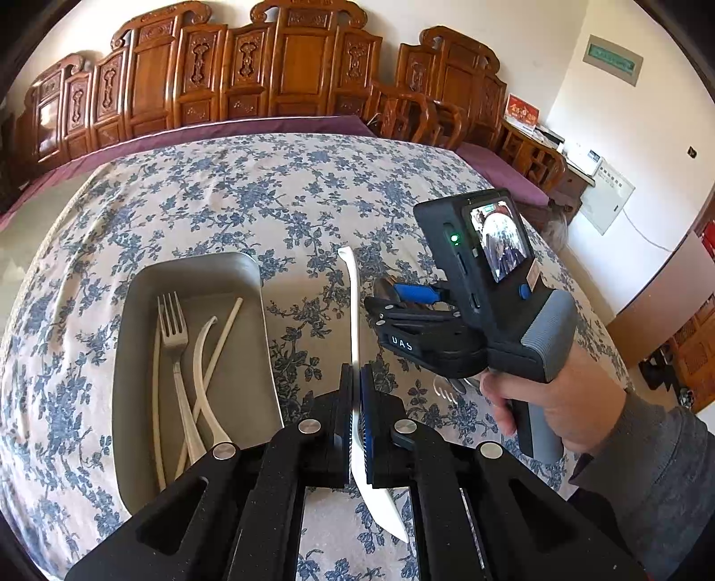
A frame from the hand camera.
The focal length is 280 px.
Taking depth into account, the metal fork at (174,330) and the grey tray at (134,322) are 4.2 cm apart.
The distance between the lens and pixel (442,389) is 24.0 cm.
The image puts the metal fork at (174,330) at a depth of 21.1 cm.
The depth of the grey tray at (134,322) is 17.7 cm.
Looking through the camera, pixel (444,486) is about 5.3 cm away.
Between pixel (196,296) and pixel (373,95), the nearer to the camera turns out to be pixel (196,296).
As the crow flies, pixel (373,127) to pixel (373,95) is 19.5 cm.
